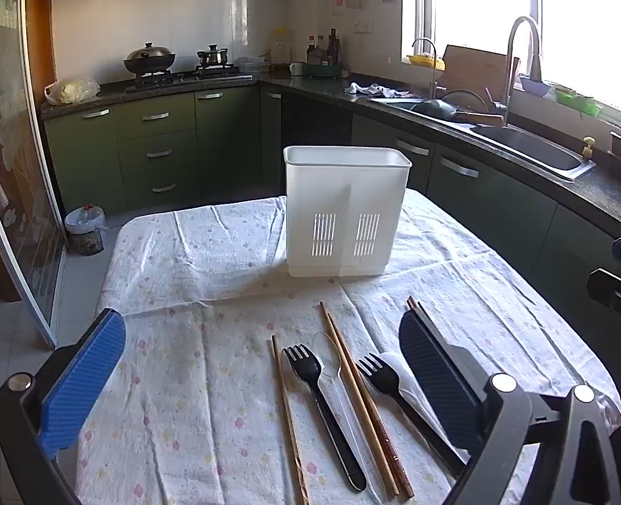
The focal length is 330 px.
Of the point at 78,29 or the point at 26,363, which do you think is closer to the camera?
the point at 26,363

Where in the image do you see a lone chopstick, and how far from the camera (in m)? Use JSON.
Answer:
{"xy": [292, 440], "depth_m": 0.250}

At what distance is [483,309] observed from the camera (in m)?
0.395

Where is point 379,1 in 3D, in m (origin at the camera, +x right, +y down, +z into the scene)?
(0.439, -1.355, 1.437)

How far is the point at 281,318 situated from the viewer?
371mm

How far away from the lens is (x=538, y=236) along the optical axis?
660 mm

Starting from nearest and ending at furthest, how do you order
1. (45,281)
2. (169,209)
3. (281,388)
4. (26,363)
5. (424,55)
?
1. (281,388)
2. (26,363)
3. (45,281)
4. (424,55)
5. (169,209)

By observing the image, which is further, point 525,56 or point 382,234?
point 525,56

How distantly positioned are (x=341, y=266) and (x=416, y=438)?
235 mm

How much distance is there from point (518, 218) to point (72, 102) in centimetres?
198.1

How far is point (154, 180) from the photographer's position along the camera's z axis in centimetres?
176.2

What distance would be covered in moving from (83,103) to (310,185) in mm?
1638

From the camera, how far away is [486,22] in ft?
3.597

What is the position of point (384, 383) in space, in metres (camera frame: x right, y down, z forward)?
(0.073, 0.124, 0.295)

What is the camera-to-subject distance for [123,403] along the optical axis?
0.256 m

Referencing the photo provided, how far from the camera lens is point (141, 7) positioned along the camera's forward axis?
5.058ft

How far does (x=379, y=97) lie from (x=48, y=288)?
1.646 meters

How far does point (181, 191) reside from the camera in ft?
6.201
